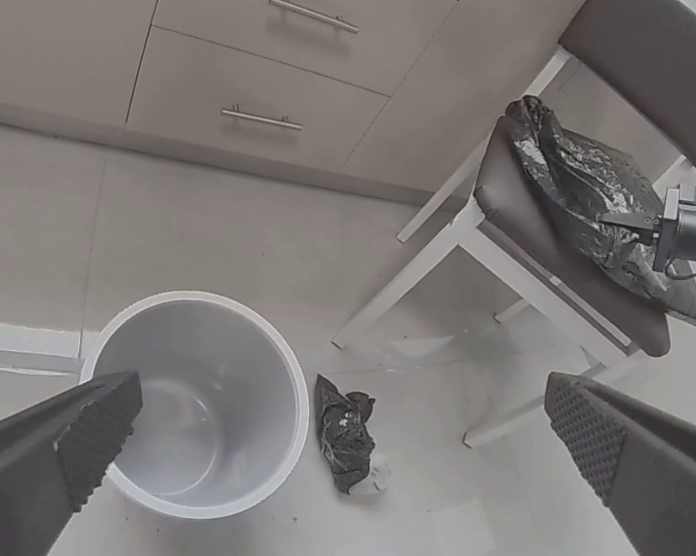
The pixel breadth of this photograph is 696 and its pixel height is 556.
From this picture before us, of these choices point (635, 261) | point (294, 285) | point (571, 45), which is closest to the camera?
point (635, 261)

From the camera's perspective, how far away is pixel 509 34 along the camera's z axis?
68.6 cm

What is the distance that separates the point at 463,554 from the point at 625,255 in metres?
0.595

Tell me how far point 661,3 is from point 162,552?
1129mm

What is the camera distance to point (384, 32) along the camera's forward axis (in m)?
0.636

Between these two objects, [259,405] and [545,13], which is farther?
[545,13]

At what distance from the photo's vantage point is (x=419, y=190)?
110.6 centimetres

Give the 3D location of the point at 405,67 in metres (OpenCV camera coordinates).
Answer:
(0.107, -0.373, 0.712)

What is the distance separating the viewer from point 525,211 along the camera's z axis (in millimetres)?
524

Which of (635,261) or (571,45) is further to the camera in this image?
(571,45)

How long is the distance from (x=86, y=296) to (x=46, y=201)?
201mm

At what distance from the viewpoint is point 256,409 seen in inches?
21.70

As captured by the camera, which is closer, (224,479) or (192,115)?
(224,479)

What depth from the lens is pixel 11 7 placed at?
0.437 meters

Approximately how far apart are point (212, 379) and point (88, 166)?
485 mm

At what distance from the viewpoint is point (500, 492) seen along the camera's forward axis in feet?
2.777

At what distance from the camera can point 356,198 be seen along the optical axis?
3.630 feet

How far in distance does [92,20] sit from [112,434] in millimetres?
655

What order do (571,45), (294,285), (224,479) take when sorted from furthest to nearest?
(294,285) > (571,45) > (224,479)

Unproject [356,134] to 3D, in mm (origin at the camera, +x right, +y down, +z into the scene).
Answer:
(18, -286, 841)

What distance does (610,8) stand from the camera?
0.581 m

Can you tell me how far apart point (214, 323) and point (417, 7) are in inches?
22.19

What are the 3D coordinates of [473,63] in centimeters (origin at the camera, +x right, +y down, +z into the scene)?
(24.3, -39.5, 73.3)
